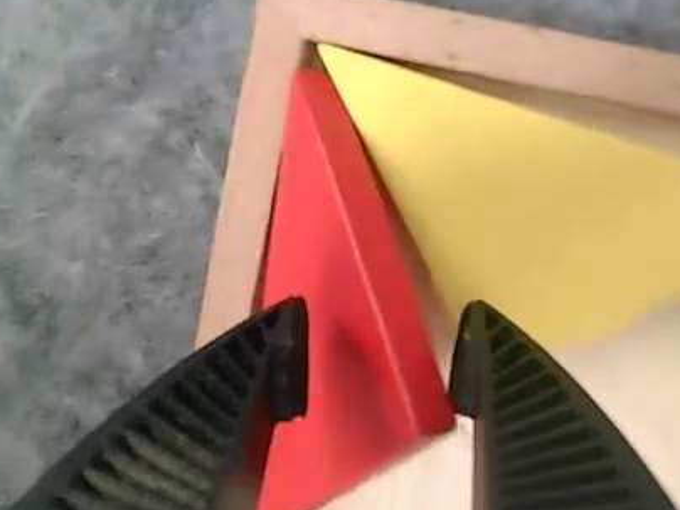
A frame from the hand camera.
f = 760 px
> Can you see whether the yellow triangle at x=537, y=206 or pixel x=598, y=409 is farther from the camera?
The yellow triangle at x=537, y=206
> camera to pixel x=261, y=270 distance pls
15.3 cm
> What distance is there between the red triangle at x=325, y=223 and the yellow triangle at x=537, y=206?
3.8 cm
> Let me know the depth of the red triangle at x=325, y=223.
13.2 cm
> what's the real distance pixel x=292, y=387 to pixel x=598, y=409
4.2 cm
